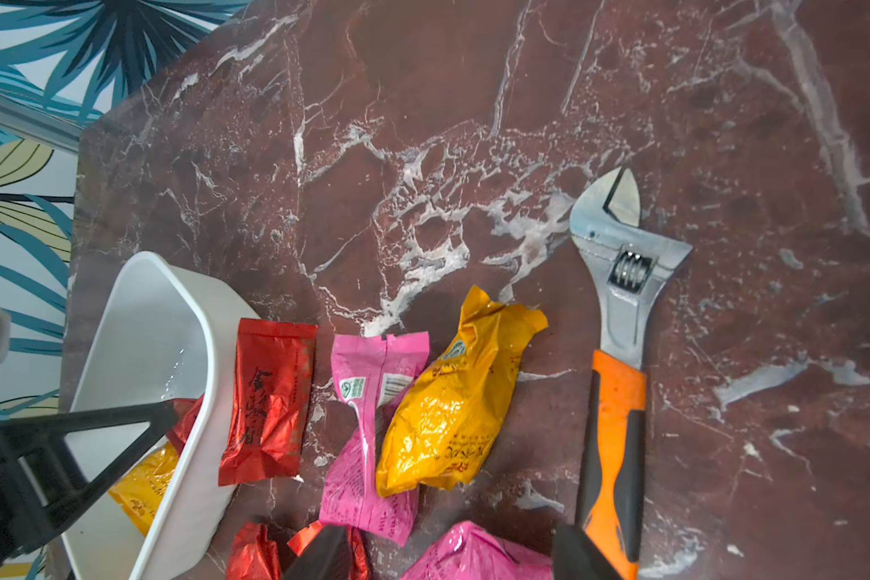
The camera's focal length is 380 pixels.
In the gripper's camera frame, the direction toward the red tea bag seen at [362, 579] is down.
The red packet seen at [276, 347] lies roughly 21.4 cm from the fingertips.
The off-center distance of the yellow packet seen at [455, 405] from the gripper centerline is 0.2 cm right.
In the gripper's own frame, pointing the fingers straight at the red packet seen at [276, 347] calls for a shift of 12.3 cm left and 4.2 cm down.
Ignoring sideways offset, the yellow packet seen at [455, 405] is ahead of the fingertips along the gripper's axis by 7.3 cm.
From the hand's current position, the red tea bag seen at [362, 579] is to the left.
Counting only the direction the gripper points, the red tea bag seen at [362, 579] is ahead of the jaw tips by 8.6 cm.
